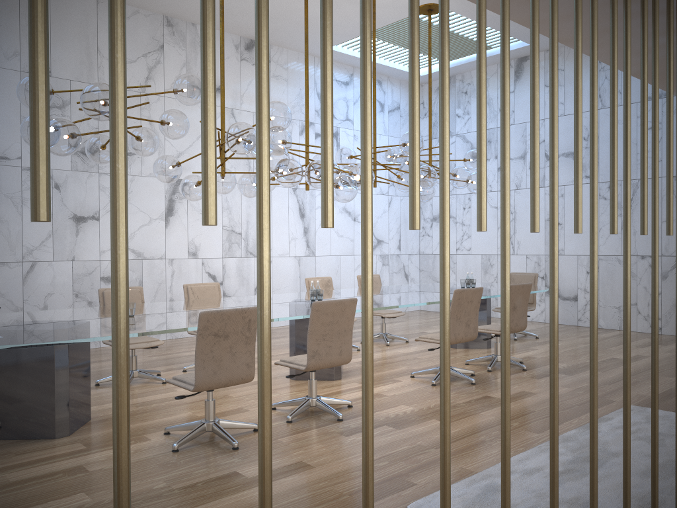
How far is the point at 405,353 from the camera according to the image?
781 centimetres

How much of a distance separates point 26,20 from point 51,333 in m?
5.57

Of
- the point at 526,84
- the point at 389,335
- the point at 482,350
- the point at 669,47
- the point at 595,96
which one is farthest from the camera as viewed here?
the point at 526,84

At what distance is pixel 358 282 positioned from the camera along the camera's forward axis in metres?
8.83

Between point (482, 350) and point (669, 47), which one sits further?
point (482, 350)

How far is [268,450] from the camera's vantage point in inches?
38.0

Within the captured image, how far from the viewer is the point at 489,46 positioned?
1080 cm

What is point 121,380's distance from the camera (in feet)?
2.64

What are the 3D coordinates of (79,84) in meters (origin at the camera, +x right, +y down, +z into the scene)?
(-3.62, -2.36, 8.18)

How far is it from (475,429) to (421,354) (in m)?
3.19

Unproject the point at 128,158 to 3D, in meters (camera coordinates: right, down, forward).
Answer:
(-3.10, -1.41, 8.66)

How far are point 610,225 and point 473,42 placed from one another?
959cm

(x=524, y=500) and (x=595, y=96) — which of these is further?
(x=524, y=500)

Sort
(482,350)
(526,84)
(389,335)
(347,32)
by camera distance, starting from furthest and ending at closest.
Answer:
(526,84) > (347,32) > (389,335) > (482,350)

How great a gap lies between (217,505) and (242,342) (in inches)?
50.3

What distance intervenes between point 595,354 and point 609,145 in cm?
924

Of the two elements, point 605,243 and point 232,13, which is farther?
point 605,243

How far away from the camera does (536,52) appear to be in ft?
5.00

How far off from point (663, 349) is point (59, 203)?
8.49 m

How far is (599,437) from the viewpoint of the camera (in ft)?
14.1

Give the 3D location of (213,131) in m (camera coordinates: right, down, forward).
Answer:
(-0.19, -0.19, 0.90)

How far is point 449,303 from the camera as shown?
1.28 metres

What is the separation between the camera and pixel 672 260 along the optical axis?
30.2ft
